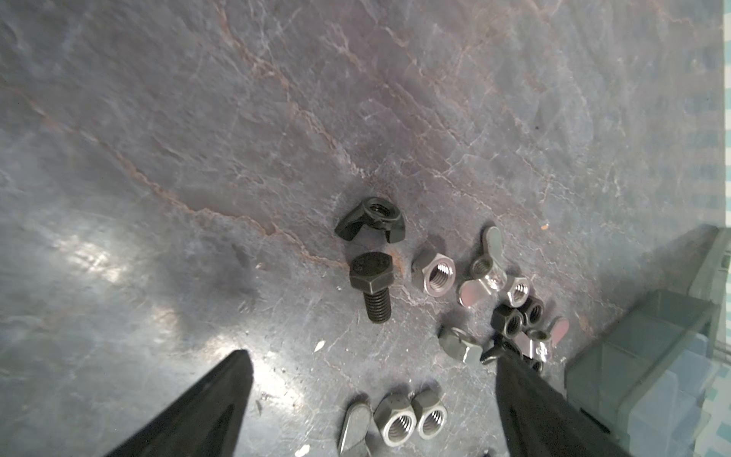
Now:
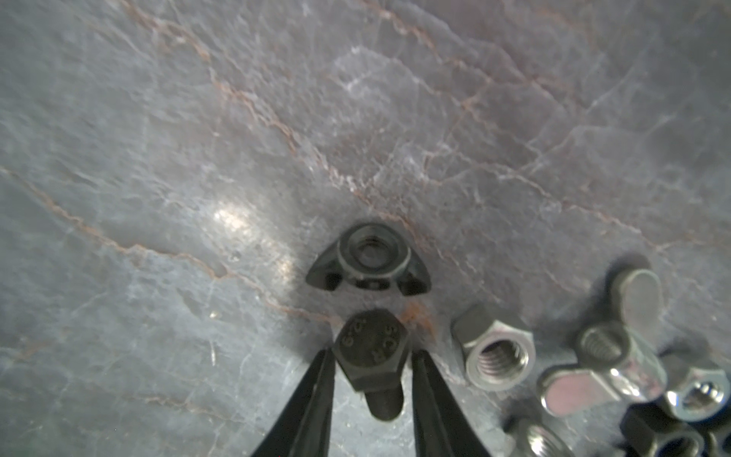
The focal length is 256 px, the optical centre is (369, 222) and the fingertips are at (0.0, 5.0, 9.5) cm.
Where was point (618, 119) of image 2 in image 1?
[479, 153]
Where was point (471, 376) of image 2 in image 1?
[427, 288]
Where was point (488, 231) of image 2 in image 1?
[429, 206]
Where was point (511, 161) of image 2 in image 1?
[439, 168]
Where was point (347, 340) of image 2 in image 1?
[358, 268]
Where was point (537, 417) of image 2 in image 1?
[453, 324]
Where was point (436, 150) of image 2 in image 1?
[406, 158]
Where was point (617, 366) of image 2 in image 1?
[488, 273]
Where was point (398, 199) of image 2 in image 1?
[386, 185]
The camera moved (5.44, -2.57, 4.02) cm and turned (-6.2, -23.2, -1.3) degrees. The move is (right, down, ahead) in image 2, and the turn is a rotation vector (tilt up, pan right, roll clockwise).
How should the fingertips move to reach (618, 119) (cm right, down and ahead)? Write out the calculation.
In image 1: (479, 153)
Lens distortion: small
With the camera's turn undone = (479, 153) rotated by (6.2, 23.2, 1.3) degrees = (651, 97)
Parallax in x = 651 - 618 = 33 px
Pixels from centre = 651 - 369 = 282 px
Depth = (focal length * move right - pixels from centre * move ahead) / parallax = (256 * 5.44 - 282 * 4.02) / 33 = (1392.64 - 1133.64) / 33 = 259 / 33 = 7.8 cm
Right of the camera ≈ 7.6 cm
Down from the camera ≈ -3.0 cm
From the fingertips = (right, down, depth) - fingertips = (7.6, -3.0, 7.8) - (0.0, 5.0, 9.5) = (7.6, -8.0, -1.7) cm
Between the fingers? no
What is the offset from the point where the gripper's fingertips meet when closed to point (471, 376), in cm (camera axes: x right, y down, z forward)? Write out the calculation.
In image 1: (427, 288)
Lens distortion: small
With the camera's turn undone = (427, 288) rotated by (6.2, 23.2, 1.3) degrees = (550, 272)
Parallax in y = 272 - 376 = -104 px
Pixels from centre = 272 - 222 = 50 px
Depth = (focal length * move down - pixels from centre * move ahead) / parallax = (256 * (-2.57) - 50 * 4.02) / (-104) = (-657.92 - 201) / (-104) = -858.92 / (-104) = 8.3 cm
Right of the camera ≈ 3.3 cm
Down from the camera ≈ 4.7 cm
From the fingertips = (right, down, depth) - fingertips = (3.3, 4.7, 8.3) - (0.0, 5.0, 9.5) = (3.3, -0.3, -1.2) cm
Between the fingers? maybe
